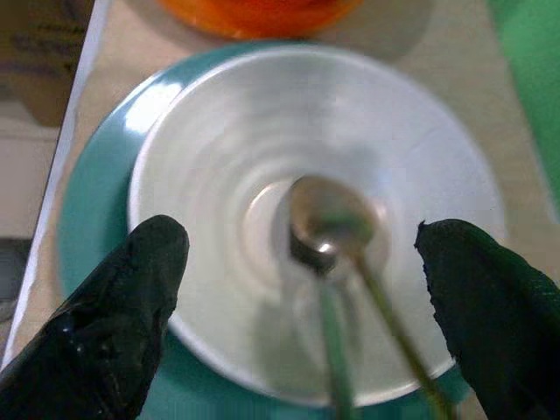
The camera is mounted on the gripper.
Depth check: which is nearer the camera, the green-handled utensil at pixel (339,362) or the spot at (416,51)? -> The green-handled utensil at pixel (339,362).
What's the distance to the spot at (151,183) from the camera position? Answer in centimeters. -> 14.0 cm.
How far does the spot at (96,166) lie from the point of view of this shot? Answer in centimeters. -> 17.1 cm.
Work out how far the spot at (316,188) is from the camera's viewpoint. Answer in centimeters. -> 18.5 cm.
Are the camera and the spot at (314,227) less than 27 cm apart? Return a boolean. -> True
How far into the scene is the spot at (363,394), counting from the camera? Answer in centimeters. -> 11.8 cm.
